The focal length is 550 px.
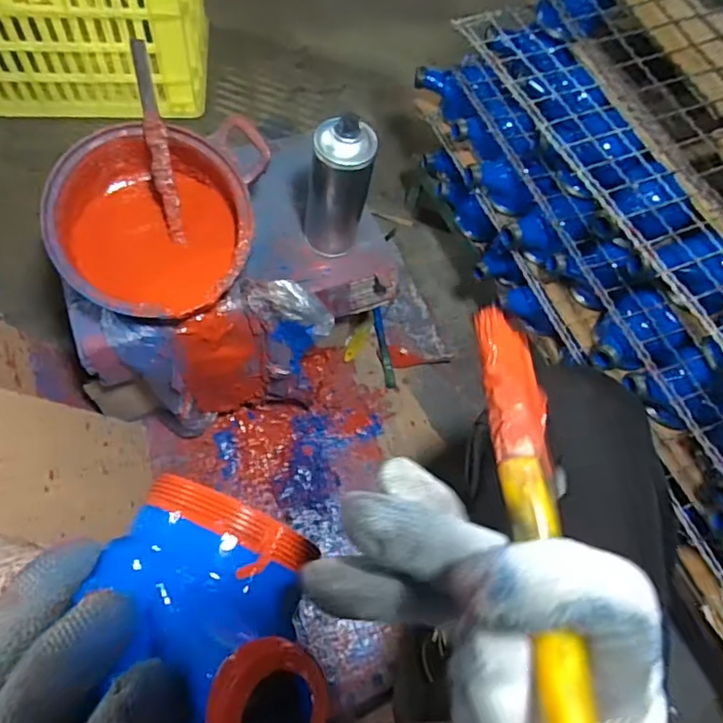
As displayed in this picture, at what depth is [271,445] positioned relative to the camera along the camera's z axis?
0.81 meters

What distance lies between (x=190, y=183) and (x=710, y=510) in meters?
0.70

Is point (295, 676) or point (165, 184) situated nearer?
point (295, 676)

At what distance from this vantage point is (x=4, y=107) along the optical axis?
41.14 inches

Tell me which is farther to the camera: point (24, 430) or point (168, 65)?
point (168, 65)

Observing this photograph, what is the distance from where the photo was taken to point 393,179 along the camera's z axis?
3.680 ft

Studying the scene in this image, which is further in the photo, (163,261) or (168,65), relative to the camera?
(168,65)

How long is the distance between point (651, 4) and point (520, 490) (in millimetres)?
635

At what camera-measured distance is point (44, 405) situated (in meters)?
0.63

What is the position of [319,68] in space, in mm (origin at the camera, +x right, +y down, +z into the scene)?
(-108, -724, 1328)

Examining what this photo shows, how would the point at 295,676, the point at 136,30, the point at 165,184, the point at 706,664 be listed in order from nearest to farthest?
the point at 295,676
the point at 165,184
the point at 706,664
the point at 136,30

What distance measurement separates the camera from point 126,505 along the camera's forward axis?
0.70 m

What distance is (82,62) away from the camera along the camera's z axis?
992mm

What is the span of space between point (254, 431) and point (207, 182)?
36.1 cm

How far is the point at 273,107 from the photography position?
3.809 ft

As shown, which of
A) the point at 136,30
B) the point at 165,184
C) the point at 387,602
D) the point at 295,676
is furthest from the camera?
the point at 136,30

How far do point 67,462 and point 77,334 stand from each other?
0.509 feet

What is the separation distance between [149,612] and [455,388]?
2.529ft

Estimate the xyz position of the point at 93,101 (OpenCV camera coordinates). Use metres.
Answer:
(-0.542, -0.523, 1.065)

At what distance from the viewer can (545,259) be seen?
730 millimetres

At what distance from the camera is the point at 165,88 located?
1.06 meters

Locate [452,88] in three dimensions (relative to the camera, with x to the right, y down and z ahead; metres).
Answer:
(0.134, -0.408, 0.815)

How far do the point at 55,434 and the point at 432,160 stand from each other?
2.189ft
